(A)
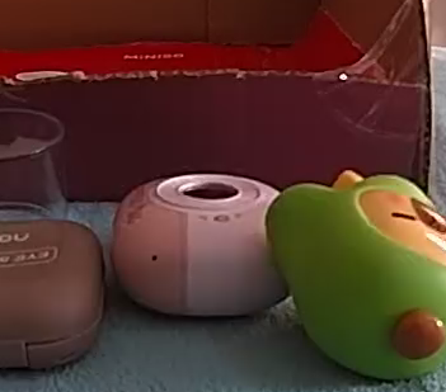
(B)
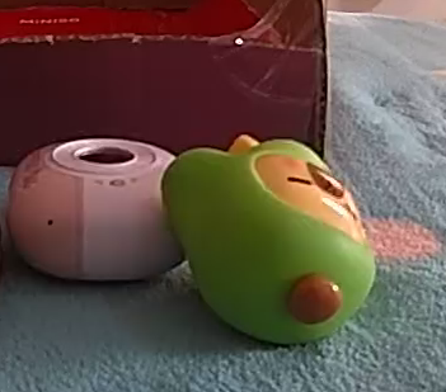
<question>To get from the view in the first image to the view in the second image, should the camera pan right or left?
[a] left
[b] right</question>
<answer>[b] right</answer>
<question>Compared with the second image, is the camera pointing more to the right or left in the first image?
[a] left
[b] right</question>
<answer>[a] left</answer>
